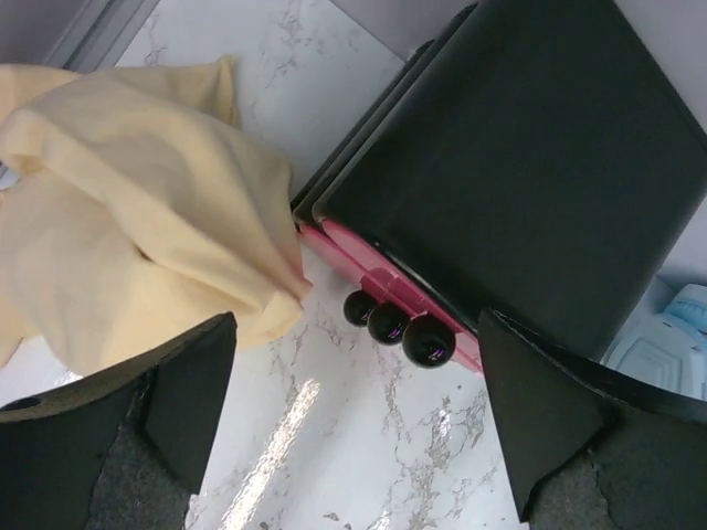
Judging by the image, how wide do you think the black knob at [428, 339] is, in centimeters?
about 3 centimeters
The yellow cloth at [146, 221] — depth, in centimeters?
about 21 centimeters
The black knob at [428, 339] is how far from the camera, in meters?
about 0.24 meters
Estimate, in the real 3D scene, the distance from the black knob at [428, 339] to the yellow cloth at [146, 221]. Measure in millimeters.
about 158 millimeters
